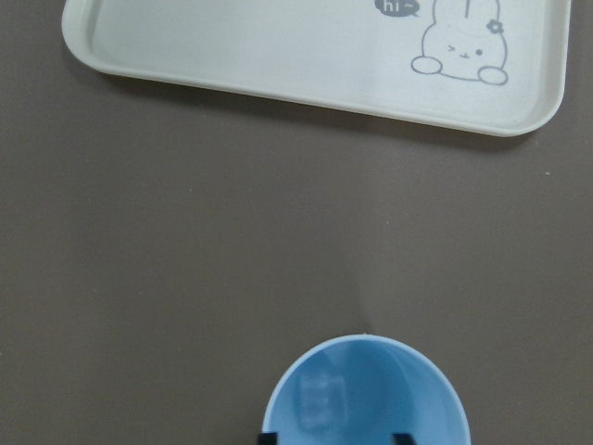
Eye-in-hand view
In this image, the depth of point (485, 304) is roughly 24 cm.
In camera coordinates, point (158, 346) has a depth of 24 cm.
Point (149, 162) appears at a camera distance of 26 cm.
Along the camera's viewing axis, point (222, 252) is 25 cm out.
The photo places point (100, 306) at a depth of 25 cm.
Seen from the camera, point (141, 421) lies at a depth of 24 cm.
